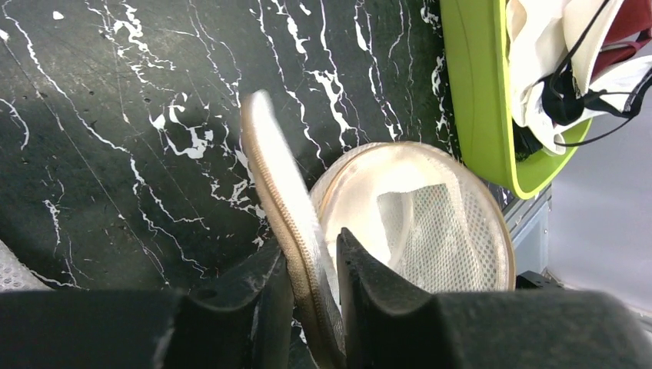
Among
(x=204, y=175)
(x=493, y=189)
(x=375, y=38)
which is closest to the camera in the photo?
(x=204, y=175)

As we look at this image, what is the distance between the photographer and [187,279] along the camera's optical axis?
0.248 metres

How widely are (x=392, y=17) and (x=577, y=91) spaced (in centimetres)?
22.7

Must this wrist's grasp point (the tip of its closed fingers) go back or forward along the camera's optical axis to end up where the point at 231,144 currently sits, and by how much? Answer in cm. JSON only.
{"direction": "forward", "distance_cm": 10.1}

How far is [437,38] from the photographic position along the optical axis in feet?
1.223

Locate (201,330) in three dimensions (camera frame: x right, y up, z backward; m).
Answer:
(-0.016, -0.019, -0.044)

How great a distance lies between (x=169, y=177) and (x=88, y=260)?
0.071 metres

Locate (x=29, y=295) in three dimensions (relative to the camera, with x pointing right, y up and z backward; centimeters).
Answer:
(-3.0, -1.1, -3.3)

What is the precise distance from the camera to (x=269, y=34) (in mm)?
253

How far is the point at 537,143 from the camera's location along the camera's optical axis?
424 mm

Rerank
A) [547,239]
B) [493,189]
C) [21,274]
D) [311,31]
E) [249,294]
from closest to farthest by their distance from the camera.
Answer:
[249,294] → [21,274] → [311,31] → [493,189] → [547,239]

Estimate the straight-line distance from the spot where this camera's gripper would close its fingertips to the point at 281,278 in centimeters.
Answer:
5.2

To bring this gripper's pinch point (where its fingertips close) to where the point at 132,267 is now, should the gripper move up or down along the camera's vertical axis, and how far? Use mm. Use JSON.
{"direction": "down", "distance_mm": 35}

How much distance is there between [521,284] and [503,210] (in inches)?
5.72

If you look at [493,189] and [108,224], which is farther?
[493,189]

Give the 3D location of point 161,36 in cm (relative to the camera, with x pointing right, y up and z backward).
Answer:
(-10.1, 9.6, -20.9)

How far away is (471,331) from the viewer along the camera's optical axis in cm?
3.1

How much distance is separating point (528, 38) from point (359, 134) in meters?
0.187

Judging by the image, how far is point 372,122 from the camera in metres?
0.335

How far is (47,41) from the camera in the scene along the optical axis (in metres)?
0.177

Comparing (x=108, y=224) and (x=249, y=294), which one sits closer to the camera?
(x=249, y=294)

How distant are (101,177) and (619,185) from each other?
73.8 centimetres

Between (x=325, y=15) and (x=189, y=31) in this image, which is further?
(x=325, y=15)

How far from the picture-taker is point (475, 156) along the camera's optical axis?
413 mm

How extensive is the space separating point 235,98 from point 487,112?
0.270 m

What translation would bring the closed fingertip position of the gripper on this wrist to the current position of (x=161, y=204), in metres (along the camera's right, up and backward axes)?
(-0.107, 0.007, -0.079)

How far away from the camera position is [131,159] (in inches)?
8.33
